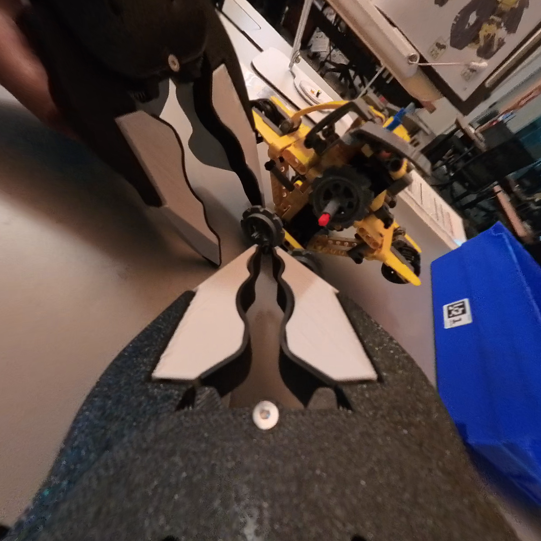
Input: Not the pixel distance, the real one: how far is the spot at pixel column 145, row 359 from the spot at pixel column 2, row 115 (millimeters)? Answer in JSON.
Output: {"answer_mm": 200}
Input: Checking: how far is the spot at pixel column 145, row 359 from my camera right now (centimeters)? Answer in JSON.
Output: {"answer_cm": 6.8}
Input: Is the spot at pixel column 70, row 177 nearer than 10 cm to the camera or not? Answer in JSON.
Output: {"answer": false}
